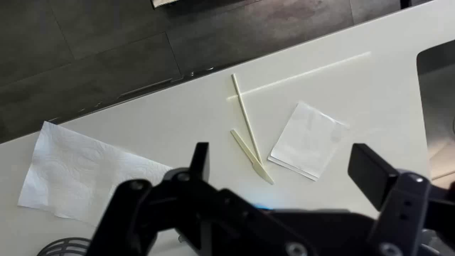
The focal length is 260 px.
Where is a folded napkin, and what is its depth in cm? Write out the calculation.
Position in the image: (307, 140)
Opposite edges: (292, 170), (323, 113)
Span in the image = √((323 - 292)² + (170 - 113)²) = 65 px
Physical span ≈ 13.3 cm
Distance from the camera = focal length · physical span / span in the image = 260 · 13.3 / 65 = 53.2 cm
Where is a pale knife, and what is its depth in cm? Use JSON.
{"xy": [251, 156], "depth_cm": 53.1}
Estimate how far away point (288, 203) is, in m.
0.567
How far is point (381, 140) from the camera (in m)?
0.548
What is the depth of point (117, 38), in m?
1.255
